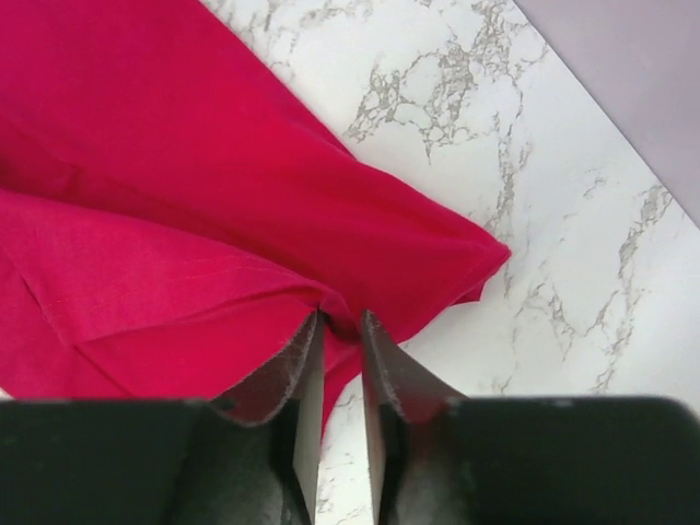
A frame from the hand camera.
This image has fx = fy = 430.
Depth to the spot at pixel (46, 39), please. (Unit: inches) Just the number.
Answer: 9.3
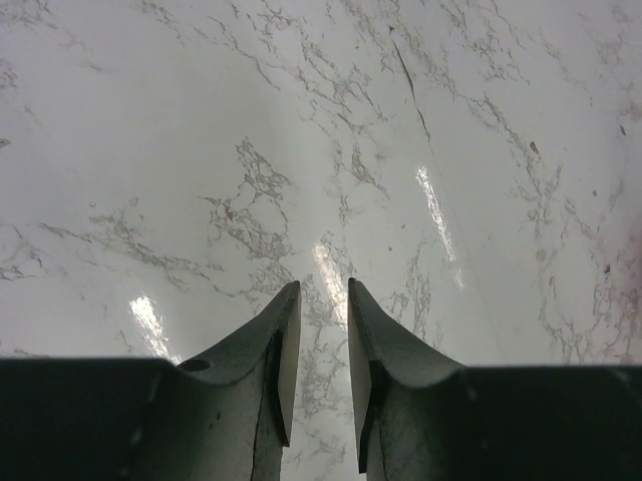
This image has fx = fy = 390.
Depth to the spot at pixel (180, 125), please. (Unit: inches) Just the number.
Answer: 10.9
